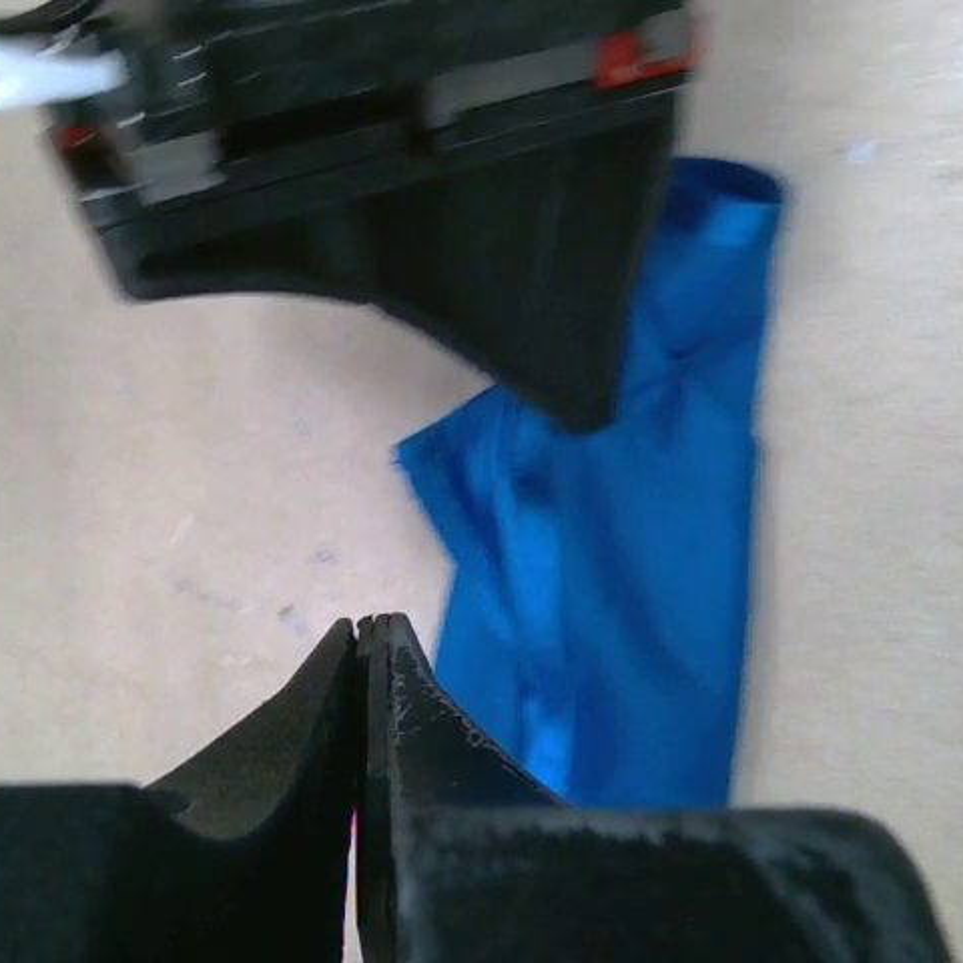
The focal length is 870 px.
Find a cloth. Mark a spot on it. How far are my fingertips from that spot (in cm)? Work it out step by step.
Where the fingertips would meet: at (372, 636), depth ≈ 14.8 cm
Cloth: at (590, 522), depth ≈ 20.5 cm
Forward = object depth − fingertip depth = 20.5 − 14.8 = 5.7 cm
Right of the fingertips ≈ 4.9 cm
Down from the fingertips ≈ -1.7 cm
Distance = √(forward² + right² + down²) = √(5.7² + 4.9² + (-1.7)²) = 7.7 cm
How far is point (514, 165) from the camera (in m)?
0.150
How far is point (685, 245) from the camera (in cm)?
18.1
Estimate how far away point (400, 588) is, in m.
0.235
